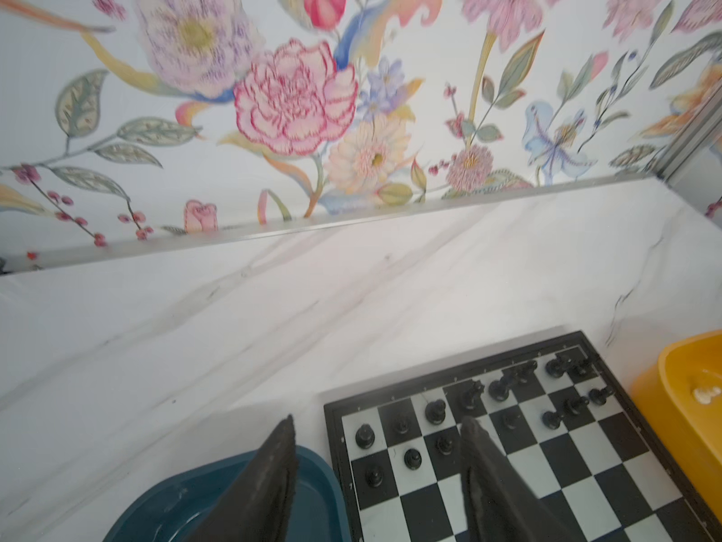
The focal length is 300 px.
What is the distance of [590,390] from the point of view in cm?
31.7

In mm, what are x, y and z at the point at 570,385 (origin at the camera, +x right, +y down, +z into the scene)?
(229, 116, 320)

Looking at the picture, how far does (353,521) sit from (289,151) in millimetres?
407

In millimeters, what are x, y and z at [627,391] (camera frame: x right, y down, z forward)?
(309, 130, 336)

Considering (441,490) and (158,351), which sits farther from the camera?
(158,351)

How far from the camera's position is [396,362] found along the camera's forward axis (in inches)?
14.01

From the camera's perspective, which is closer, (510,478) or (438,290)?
(510,478)

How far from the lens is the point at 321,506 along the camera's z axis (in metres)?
0.273

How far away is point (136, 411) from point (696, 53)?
0.907 metres

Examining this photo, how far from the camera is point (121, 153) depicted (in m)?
0.390

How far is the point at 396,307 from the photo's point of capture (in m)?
0.399

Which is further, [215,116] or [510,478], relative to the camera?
[215,116]

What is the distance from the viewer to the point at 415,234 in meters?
0.477

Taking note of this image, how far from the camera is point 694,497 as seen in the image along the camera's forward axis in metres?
0.262

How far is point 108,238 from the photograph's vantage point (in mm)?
470

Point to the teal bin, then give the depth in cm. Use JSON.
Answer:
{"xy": [318, 502], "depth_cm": 27.5}

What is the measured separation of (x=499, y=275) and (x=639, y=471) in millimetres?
239

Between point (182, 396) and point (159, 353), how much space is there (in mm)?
61
